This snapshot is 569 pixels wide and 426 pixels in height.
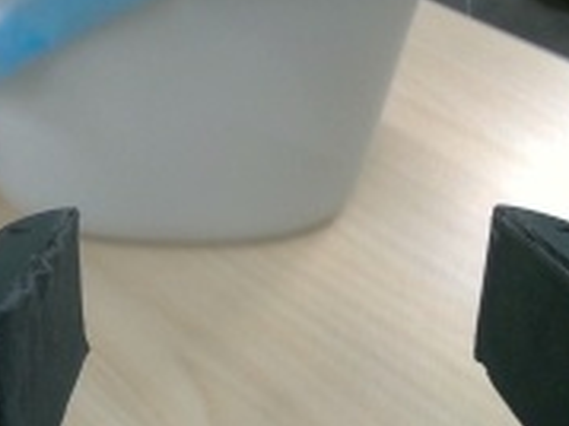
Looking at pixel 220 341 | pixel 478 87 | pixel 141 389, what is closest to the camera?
pixel 141 389

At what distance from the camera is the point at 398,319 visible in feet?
0.980

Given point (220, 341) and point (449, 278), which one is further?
point (449, 278)

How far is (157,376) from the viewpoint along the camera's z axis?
26.2 centimetres

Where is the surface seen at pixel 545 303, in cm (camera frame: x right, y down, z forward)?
(3.2, 1.1, 8.8)

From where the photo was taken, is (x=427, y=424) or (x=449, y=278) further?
(x=449, y=278)

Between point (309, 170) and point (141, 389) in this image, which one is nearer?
point (141, 389)

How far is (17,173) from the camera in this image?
280mm

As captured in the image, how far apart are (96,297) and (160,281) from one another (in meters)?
0.028

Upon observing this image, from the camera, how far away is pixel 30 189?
284 millimetres

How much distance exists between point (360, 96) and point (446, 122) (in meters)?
0.141

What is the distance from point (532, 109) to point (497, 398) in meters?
0.203

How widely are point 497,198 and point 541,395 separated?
0.929ft

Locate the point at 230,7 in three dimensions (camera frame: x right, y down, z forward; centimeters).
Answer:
(-1.8, -6.6, 22.0)

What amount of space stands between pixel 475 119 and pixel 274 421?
227 mm

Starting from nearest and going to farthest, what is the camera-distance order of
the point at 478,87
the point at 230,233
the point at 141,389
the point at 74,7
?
the point at 74,7, the point at 141,389, the point at 230,233, the point at 478,87

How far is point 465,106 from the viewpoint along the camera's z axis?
16.24 inches

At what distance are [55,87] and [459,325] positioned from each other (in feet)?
0.627

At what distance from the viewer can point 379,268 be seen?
317 mm

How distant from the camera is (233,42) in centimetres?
23.0

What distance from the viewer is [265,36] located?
23.1 cm

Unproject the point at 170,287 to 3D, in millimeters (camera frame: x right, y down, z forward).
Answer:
(-49, 32, 291)

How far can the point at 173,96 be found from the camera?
24.4 cm
